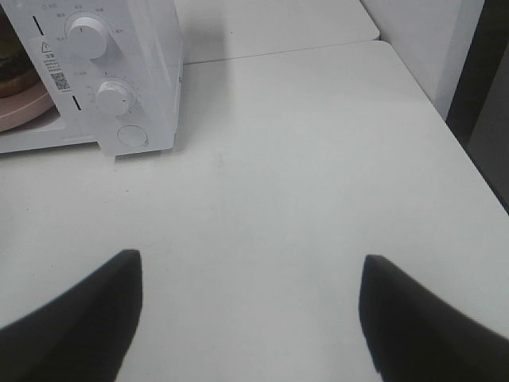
Q: Should the end effector go left or right so it's aligned with the microwave at pixel (118, 72)?
A: left
Q: The microwave at pixel (118, 72) - up or down from the gripper axis in the wrist image?
A: up
Q: Compute the distance along the gripper's forward axis from the finger tips to the microwave at pixel (118, 72). Use inches.
A: approximately 13.6 inches
